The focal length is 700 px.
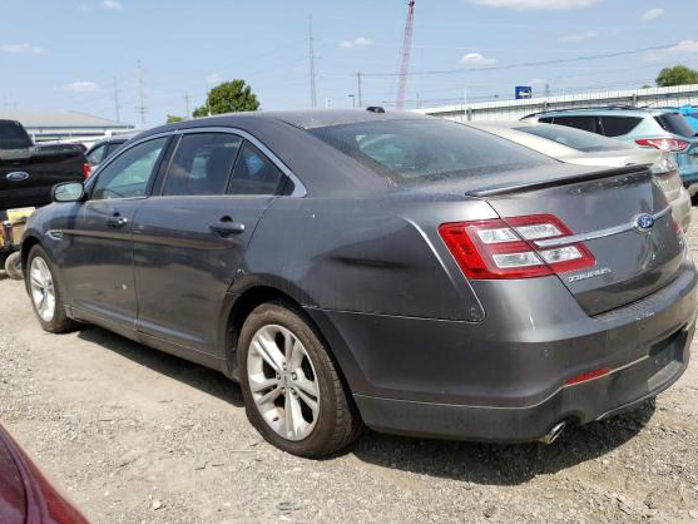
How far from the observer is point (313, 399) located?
3.15m

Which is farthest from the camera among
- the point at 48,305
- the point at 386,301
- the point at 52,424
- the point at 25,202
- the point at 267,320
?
the point at 25,202

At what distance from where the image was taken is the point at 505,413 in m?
2.58

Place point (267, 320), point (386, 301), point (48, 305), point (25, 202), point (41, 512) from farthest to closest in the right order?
1. point (25, 202)
2. point (48, 305)
3. point (267, 320)
4. point (386, 301)
5. point (41, 512)

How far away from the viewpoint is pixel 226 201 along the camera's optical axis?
11.8 feet

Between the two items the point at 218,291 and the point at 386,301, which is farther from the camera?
the point at 218,291

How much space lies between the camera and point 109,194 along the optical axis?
4795 mm

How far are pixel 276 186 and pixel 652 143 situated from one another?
348 inches

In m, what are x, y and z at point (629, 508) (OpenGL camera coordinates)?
(1.11, -0.97, -2.75)

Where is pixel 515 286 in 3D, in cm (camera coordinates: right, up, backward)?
(60, -9, -252)

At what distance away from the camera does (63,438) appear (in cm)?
368

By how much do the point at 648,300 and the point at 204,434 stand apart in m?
2.24

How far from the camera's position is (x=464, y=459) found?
3220mm

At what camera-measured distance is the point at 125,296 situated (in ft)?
14.3

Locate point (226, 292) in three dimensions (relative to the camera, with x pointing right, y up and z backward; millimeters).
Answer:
(-606, -151, -3450)

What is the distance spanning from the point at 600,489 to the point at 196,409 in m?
2.19

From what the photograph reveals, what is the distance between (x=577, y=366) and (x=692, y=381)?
1.88 meters

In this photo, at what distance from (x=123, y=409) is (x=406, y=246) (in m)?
2.23

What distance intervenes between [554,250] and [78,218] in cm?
354

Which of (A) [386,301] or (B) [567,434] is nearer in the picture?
(A) [386,301]

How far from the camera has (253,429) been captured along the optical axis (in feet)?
12.0

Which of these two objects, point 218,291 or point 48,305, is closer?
point 218,291

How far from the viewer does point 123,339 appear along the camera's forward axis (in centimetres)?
546
